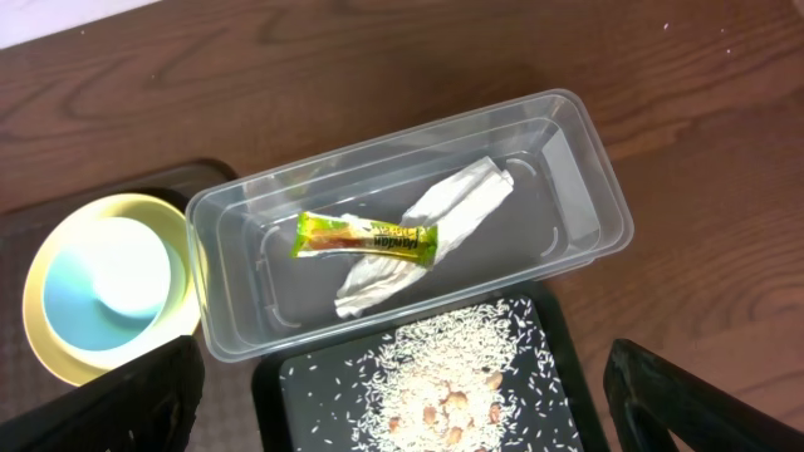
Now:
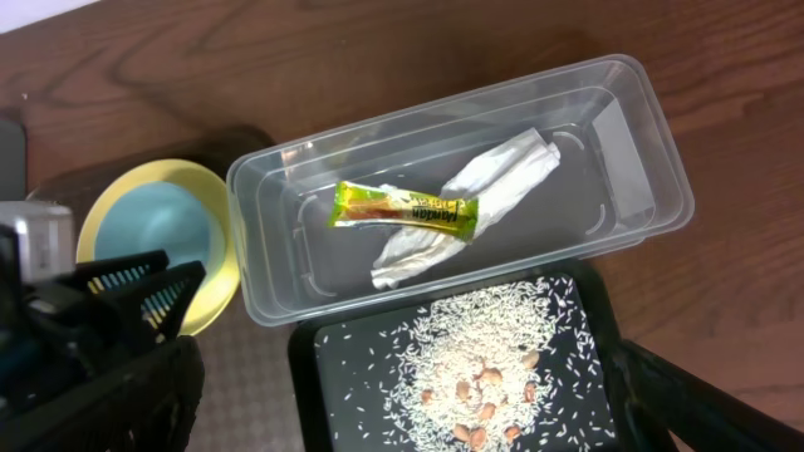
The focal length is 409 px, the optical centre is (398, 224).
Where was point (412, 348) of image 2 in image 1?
[378, 376]
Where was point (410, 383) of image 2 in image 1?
[377, 411]
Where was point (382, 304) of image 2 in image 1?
[347, 333]
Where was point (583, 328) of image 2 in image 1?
[543, 347]
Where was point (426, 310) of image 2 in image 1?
[391, 337]
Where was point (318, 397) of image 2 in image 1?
[284, 431]
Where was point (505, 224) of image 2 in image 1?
[464, 248]
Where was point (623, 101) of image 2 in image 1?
[567, 131]
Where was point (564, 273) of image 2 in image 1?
[523, 294]
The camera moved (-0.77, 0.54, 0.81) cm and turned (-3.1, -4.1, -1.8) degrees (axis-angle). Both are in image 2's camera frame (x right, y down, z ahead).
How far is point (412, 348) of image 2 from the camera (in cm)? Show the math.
Match in image 1: (378, 376)
Lens distortion: small
With the camera's turn undone = (378, 376) rotated by (3.1, 4.1, 1.8) degrees = (403, 351)
Disparity in x = 403 − 412 = -9 px, too small to triangulate
Estimated depth ≈ 37.1 cm
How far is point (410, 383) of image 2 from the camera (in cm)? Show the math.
Match in image 1: (377, 411)
Lens distortion: small
With the camera's turn undone = (377, 411) rotated by (3.1, 4.1, 1.8) degrees = (401, 384)
Disparity in x = 401 − 410 = -9 px, too small to triangulate
Estimated depth ≈ 36.6 cm
